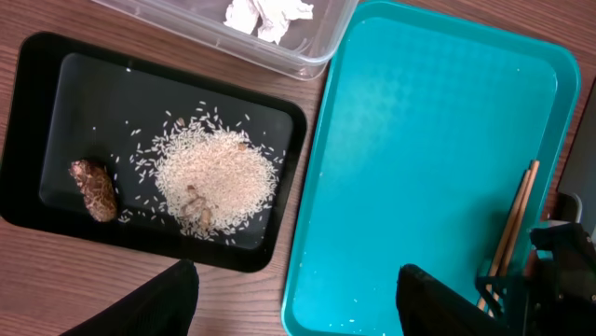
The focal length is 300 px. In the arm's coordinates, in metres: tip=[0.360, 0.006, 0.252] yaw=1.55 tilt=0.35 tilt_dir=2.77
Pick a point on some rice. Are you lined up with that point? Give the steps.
Rice: pixel (216, 174)
Where the gripper would land: (270, 170)
Error right in the image: about -0.060 m
Error up in the image: about -0.004 m
Image right, in the arm's axes = (cos(yaw), sin(yaw)) = (cos(1.55), sin(1.55)) = (0.021, 1.000)
Image up, in the arm's axes = (-sin(yaw), cos(yaw)) = (-1.000, 0.021)
Move = error right * image right + error up * image up = -0.060 * (0.021, 1.000) + (-0.004) * (-1.000, 0.021) = (0.003, -0.060) m
New position = tip + move = (0.360, 0.006) + (0.003, -0.060) = (0.363, -0.054) m
Length of the move = sqrt(0.003^2 + (-0.060)^2) = 0.060 m
Lined up (within 0.02 m)? 0.060 >= 0.02, so no
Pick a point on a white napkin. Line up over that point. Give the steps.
White napkin: pixel (270, 14)
Where the gripper would land: (270, 170)
Error right in the image: about -0.001 m
Error up in the image: about 0.157 m
Image right, in the arm's axes = (cos(yaw), sin(yaw)) = (cos(1.55), sin(1.55)) = (0.021, 1.000)
Image up, in the arm's axes = (-sin(yaw), cos(yaw)) = (-1.000, 0.021)
Move = error right * image right + error up * image up = -0.001 * (0.021, 1.000) + 0.157 * (-1.000, 0.021) = (-0.157, 0.002) m
New position = tip + move = (0.360, 0.006) + (-0.157, 0.002) = (0.203, 0.008) m
Length of the move = sqrt((-0.157)^2 + 0.002^2) = 0.157 m
Lined up already (within 0.02 m)? 0.157 >= 0.02, so no
